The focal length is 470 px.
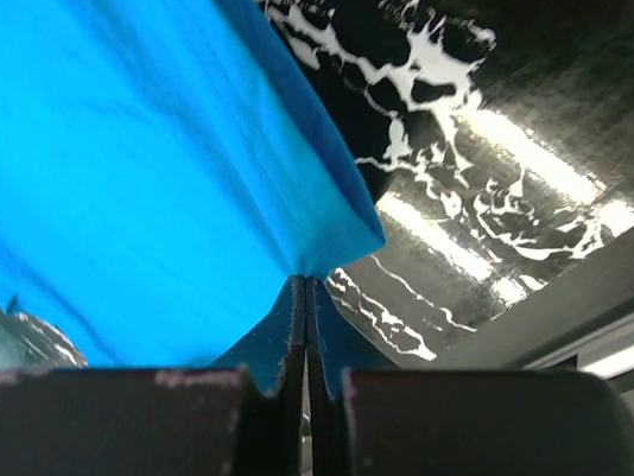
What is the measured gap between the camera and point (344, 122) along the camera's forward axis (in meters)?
0.200

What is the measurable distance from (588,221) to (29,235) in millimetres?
467

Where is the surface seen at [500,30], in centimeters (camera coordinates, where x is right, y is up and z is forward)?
(6.0, 6.8, 15.0)

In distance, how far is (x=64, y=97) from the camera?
279 millimetres

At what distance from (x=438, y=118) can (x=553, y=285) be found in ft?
0.290

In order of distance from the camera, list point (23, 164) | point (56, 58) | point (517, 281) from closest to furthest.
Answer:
point (517, 281) → point (56, 58) → point (23, 164)

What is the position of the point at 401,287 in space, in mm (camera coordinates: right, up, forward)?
(44, -26, 244)

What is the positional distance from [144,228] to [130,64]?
12.1cm

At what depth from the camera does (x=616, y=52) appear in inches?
5.47

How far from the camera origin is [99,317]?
0.471m

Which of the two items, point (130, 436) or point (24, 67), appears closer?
point (130, 436)

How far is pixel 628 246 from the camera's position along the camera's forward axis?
0.174m

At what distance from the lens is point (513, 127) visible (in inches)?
6.58

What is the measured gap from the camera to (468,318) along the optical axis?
0.234m

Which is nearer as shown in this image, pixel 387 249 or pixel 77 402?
pixel 77 402

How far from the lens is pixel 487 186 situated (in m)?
0.186

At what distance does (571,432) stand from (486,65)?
0.499ft

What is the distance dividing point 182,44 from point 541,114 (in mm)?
151

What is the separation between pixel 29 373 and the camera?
3.3 centimetres

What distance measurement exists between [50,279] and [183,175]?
1.041 feet

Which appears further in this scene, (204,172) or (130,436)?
(204,172)

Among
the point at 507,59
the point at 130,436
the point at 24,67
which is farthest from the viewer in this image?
the point at 24,67

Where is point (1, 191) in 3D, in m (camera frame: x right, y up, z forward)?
(-0.288, 0.042, 0.415)
